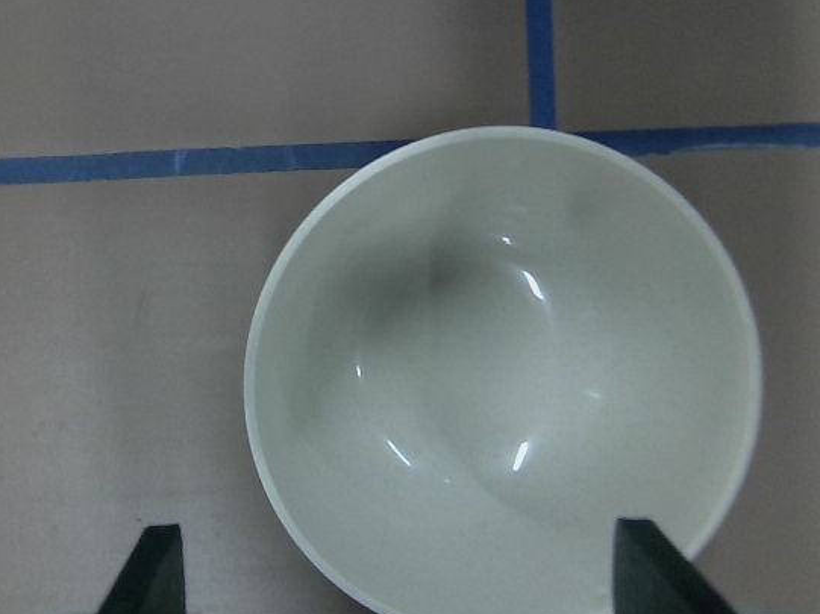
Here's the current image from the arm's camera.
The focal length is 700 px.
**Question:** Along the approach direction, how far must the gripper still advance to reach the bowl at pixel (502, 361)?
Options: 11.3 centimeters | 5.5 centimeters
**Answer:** 11.3 centimeters

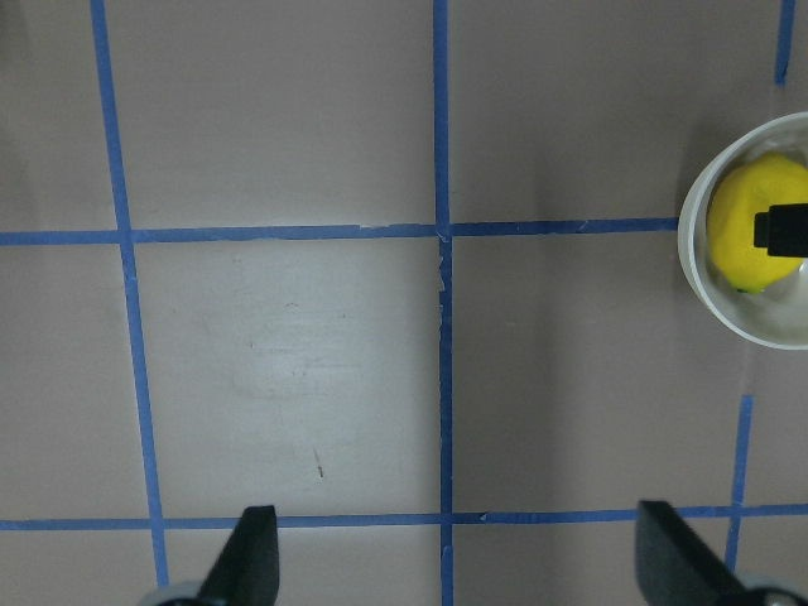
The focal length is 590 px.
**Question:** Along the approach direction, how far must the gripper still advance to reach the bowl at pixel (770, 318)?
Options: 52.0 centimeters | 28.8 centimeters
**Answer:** 28.8 centimeters

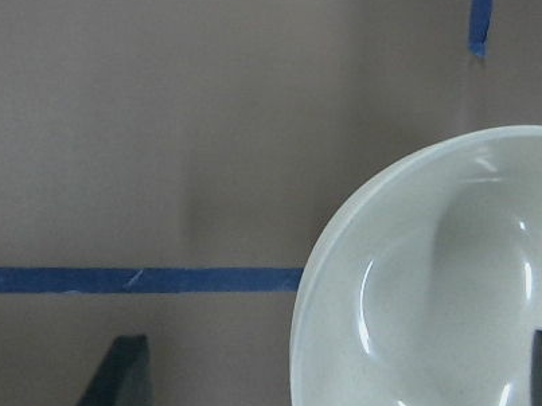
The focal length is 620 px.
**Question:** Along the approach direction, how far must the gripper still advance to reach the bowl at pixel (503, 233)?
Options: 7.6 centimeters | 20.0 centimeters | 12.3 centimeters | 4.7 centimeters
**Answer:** 12.3 centimeters

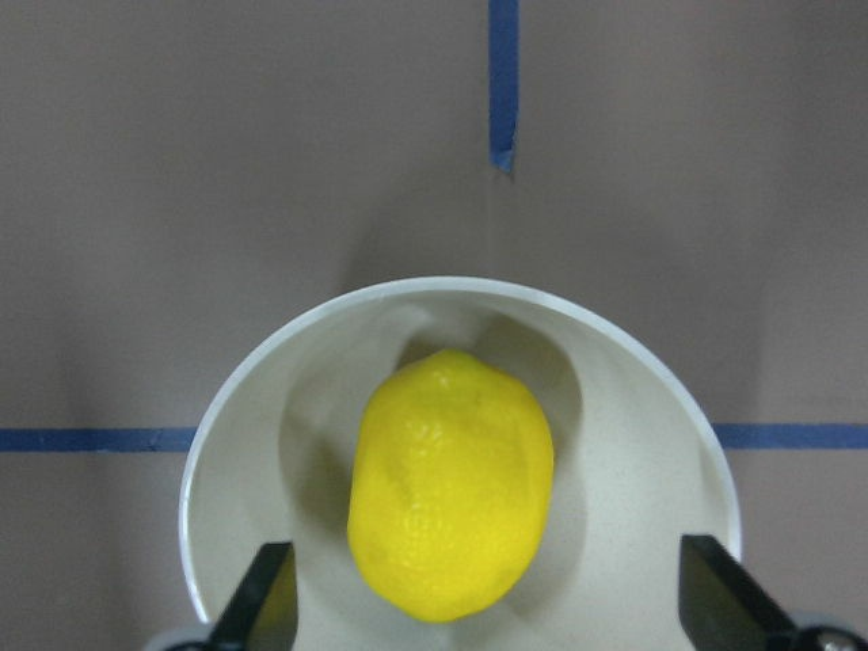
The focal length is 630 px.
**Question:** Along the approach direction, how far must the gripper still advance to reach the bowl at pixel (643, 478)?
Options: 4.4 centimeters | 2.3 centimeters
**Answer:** 4.4 centimeters

